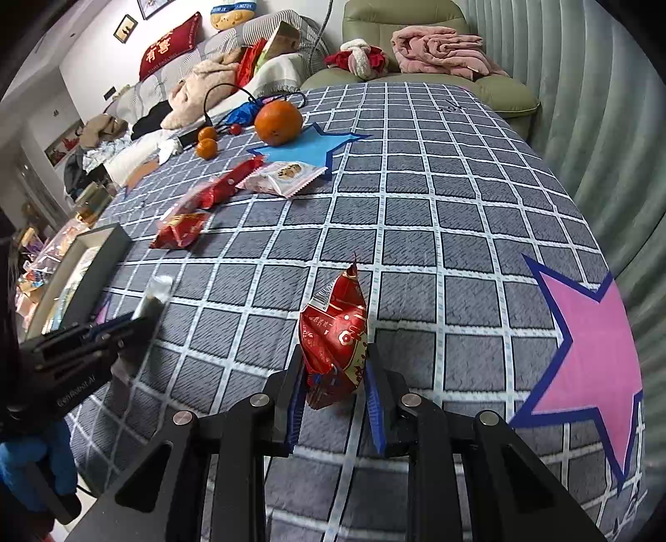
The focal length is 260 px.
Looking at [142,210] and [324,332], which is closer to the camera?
[324,332]

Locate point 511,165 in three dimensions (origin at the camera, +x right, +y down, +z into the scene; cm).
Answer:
(19.1, -13.0, 20.8)

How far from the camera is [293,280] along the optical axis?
0.561 feet

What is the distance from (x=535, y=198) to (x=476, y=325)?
0.154 meters

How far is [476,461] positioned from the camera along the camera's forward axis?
54 mm

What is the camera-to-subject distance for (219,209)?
0.792 feet

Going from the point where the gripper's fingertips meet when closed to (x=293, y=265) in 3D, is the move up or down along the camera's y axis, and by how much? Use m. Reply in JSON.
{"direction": "up", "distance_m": 0.050}

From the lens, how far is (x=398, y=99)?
35.6cm

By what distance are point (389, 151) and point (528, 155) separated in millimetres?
180

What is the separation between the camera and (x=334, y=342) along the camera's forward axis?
104mm

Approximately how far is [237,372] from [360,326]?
0.086 meters

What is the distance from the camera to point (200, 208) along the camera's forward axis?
25.0 centimetres

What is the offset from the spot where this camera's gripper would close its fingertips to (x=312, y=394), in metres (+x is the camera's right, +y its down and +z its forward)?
(-0.011, 0.011, -0.024)

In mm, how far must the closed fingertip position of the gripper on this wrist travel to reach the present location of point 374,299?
43

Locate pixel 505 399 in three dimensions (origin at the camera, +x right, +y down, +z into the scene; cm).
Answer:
(9.1, 6.1, 10.4)

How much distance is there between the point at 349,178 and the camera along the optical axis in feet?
0.740

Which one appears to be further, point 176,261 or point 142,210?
point 142,210

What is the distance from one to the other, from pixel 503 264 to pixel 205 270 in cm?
22.7

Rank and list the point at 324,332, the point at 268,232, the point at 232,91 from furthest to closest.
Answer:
the point at 232,91 → the point at 268,232 → the point at 324,332

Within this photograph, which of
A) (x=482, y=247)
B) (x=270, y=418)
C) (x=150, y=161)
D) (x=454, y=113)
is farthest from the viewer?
(x=150, y=161)

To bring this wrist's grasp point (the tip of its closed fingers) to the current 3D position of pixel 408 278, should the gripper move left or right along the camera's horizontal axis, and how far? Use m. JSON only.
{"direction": "right", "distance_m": 0.045}

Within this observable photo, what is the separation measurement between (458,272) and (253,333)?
137 millimetres

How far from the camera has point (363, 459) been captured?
103 mm

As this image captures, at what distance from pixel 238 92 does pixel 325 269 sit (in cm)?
127.2

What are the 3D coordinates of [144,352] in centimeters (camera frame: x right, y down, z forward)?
(-15.3, 5.4, 16.0)

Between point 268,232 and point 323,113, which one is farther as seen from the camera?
point 323,113

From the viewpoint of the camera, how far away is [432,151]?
0.236 m
